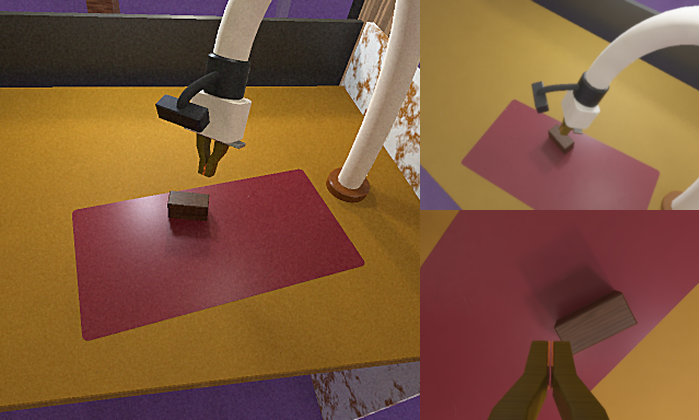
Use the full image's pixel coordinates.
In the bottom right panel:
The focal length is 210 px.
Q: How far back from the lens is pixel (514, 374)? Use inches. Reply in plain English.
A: It's roughly 11.0 inches from the lens.
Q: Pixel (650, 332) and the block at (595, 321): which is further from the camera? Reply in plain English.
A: Pixel (650, 332) is the more distant one.
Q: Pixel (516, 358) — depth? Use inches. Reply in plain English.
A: Looks like 10.8 inches.
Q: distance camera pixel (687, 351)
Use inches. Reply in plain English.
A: About 10.2 inches from the camera.
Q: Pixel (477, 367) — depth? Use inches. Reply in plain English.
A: It's roughly 11.1 inches from the lens.
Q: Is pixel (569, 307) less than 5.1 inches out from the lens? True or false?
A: false
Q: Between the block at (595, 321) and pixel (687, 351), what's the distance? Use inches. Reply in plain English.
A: 5.1 inches or so.
